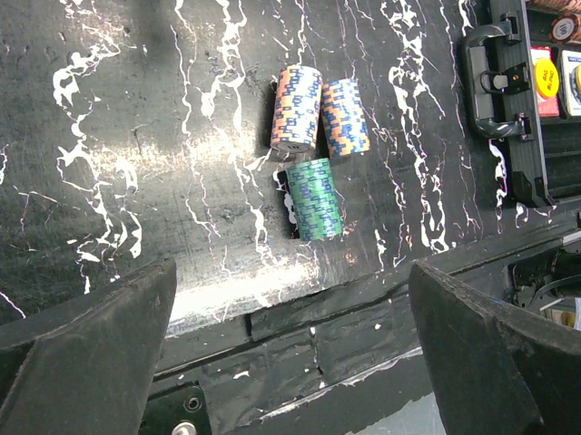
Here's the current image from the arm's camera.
camera range to the point at (259, 315) - 0.354 meters
proximity winner the point at (153, 352) vs the point at (49, 82) - the point at (153, 352)
sensor-to-point at (104, 188) distance - 0.298 meters
greater camera distance (the point at (533, 345), the point at (305, 190)) - the point at (305, 190)
